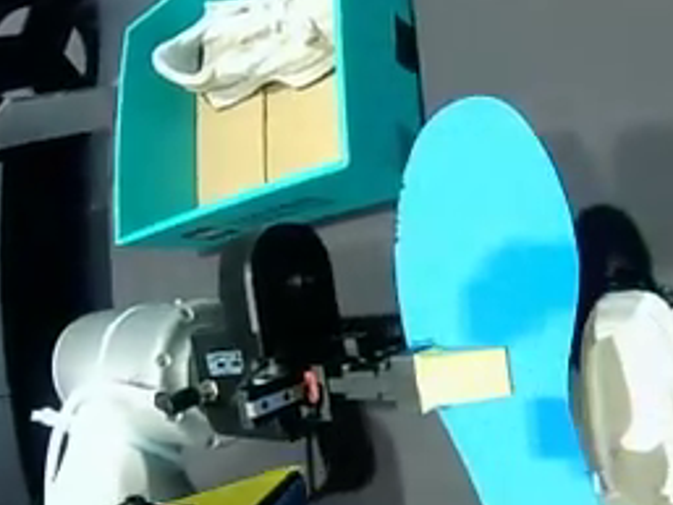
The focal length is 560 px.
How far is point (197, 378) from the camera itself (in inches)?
12.92

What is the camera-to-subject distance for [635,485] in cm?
32.6

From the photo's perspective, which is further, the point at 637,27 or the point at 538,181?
the point at 637,27

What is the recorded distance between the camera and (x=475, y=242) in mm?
243

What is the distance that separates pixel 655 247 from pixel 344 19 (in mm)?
335

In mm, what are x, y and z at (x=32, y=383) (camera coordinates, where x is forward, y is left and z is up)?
(2230, 1435, -547)

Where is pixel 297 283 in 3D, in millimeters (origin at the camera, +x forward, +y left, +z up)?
(299, 21, -16)

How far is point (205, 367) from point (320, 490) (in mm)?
396

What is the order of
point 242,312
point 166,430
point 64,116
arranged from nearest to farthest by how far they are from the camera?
point 242,312, point 166,430, point 64,116

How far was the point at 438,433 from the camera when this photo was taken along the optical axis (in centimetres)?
53.7

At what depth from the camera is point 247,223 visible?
2.030ft

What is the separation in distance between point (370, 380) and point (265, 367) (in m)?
0.050

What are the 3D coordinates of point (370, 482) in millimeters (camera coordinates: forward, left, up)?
(588, -28, -257)

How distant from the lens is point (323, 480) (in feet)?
2.067

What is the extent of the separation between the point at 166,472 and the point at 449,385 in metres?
0.247

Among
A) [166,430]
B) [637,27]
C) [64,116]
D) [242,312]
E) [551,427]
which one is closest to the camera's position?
[551,427]

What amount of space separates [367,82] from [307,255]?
0.230 metres

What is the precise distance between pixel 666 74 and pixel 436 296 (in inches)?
13.24

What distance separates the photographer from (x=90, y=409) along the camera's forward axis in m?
0.370

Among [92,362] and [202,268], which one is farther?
[202,268]

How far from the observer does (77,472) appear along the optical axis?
1.150 feet

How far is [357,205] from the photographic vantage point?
0.583 meters

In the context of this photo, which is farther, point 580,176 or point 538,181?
point 580,176
